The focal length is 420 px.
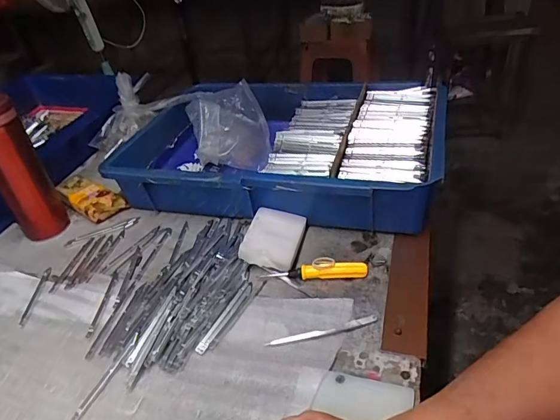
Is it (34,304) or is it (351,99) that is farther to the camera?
(351,99)

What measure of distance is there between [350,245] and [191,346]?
20.7 centimetres

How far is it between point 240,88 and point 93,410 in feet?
1.60

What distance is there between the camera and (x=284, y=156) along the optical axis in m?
0.55

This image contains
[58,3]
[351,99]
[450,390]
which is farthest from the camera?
[58,3]

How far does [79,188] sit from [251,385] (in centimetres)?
39.7

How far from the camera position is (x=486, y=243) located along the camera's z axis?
128.3 cm

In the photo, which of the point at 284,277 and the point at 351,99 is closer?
the point at 284,277

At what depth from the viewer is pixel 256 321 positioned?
41.4cm

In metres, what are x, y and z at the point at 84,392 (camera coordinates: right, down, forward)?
(-0.173, 0.162, 0.372)

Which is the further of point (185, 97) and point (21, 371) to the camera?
point (185, 97)

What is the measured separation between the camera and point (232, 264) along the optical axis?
46.5 cm

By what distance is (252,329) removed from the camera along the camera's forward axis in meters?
0.41

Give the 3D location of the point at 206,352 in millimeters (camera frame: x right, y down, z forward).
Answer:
(-68, 132, 388)

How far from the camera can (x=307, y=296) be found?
42.9 cm

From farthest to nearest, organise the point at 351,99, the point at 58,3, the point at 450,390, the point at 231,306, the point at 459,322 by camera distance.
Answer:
the point at 58,3 > the point at 459,322 > the point at 351,99 > the point at 231,306 > the point at 450,390

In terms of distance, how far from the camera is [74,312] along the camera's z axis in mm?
450

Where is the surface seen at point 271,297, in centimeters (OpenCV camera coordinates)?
(-0.9, 9.1, 43.7)

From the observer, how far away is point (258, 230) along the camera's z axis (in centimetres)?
47.0

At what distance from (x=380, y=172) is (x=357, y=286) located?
0.434ft

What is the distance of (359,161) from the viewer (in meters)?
0.49

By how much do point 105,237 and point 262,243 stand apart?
226 millimetres

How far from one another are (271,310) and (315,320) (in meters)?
0.05
